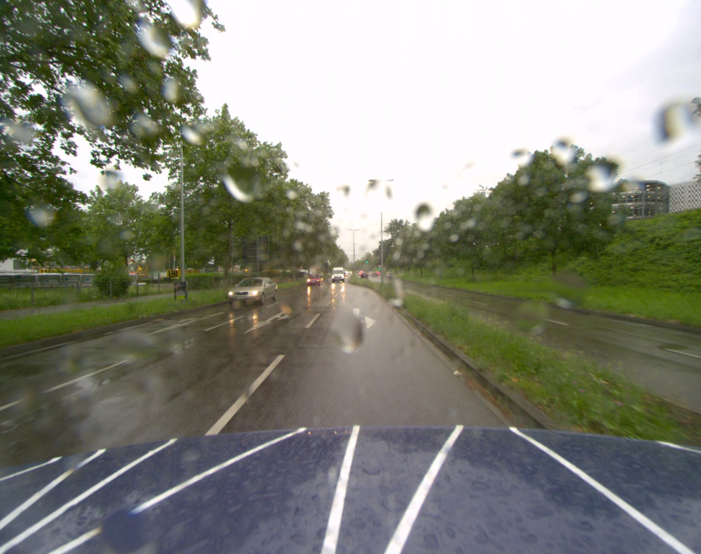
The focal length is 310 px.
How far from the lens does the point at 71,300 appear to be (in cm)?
1886

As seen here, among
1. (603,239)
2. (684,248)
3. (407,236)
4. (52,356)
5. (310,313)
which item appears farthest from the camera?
(407,236)

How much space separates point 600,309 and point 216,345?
14327 millimetres

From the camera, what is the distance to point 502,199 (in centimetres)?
2198

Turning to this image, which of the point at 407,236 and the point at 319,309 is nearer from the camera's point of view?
the point at 319,309

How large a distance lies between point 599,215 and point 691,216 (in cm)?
1196

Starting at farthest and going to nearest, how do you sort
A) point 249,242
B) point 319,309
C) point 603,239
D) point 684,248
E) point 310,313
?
1. point 249,242
2. point 684,248
3. point 603,239
4. point 319,309
5. point 310,313

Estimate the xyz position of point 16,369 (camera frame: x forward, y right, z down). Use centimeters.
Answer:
(652, -694, 191)

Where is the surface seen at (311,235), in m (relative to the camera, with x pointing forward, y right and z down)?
(47.05, -6.00, -6.38)

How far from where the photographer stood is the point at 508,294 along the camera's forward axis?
19963 millimetres

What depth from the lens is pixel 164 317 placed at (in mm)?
12020

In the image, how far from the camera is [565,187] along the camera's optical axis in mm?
20826

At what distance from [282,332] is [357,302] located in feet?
25.8

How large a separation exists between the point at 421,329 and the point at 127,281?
2348cm

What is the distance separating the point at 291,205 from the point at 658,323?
1910 centimetres

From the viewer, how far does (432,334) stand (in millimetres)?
7114

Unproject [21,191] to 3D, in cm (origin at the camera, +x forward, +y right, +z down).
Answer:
(1035, -1094, -284)

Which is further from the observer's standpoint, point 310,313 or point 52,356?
point 310,313

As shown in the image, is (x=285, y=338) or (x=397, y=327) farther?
(x=397, y=327)

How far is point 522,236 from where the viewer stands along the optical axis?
20.6m

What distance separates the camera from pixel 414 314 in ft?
30.8

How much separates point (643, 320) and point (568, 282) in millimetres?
14739

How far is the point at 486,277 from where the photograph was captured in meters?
38.1
